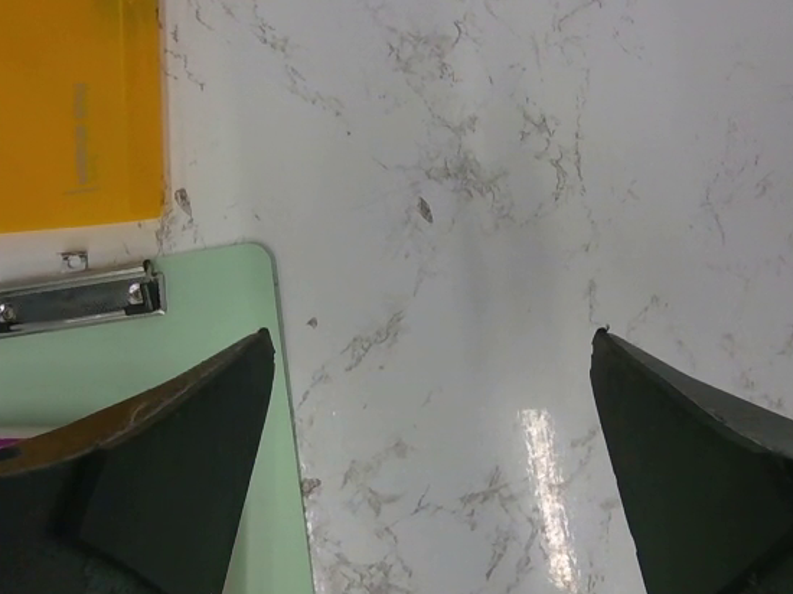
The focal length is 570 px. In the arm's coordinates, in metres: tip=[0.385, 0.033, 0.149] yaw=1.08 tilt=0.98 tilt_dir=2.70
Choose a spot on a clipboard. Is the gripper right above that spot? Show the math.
Clipboard: at (41, 379)
Where the gripper would land: (452, 342)
Gap right in the picture ≈ -0.216 m
Gap up in the picture ≈ -0.019 m
Picture right, in the arm's axes = (cos(yaw), sin(yaw)) = (cos(1.08), sin(1.08)) = (0.471, 0.882)
Picture up, in the arm's axes = (-sin(yaw), cos(yaw)) = (-0.882, 0.471)
Move = gap right · picture right + gap up · picture up = -0.216 · (0.471, 0.882) + (-0.019) · (-0.882, 0.471) = (-0.085, -0.199) m
Goal = tip + move = (0.385, 0.033) + (-0.085, -0.199) = (0.300, -0.166) m
Distance to move = √((-0.085)² + (-0.199)²) = 0.216 m
Lined up (within 0.02 m)? 0.216 ≥ 0.02, so no
